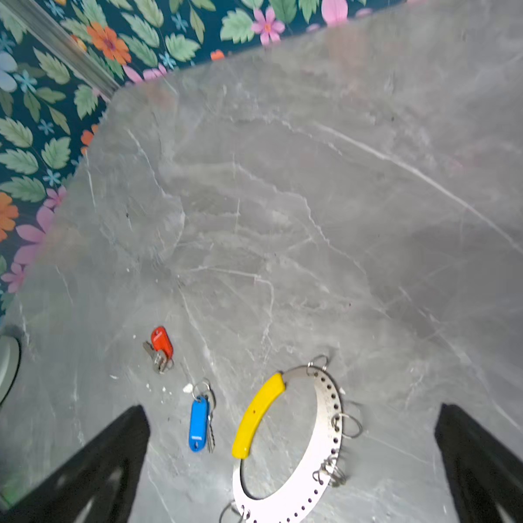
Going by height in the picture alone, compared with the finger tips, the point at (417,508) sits lower.
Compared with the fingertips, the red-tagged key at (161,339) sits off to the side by 15.9 centimeters to the left.
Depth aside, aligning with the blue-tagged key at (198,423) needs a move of 9.4 centimeters to the left and 19.5 centimeters down.
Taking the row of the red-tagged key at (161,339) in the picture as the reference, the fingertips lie below it.
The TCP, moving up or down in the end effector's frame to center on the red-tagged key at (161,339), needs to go 16.7 centimeters down.
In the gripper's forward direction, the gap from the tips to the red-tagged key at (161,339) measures 22.0 centimeters.
